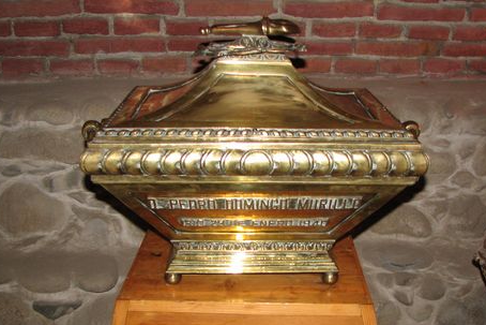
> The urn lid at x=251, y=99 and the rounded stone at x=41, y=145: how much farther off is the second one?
Approx. 48.1 cm.
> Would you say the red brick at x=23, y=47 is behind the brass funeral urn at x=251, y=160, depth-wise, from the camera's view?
Yes.
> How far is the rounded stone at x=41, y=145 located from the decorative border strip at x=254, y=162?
Approx. 79.7 cm.
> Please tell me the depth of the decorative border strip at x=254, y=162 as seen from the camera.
Approx. 105.1 cm.
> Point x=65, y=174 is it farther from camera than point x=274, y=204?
Yes.
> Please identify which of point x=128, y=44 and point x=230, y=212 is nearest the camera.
Point x=230, y=212.
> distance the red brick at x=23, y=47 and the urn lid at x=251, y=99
Approx. 89.6 cm.
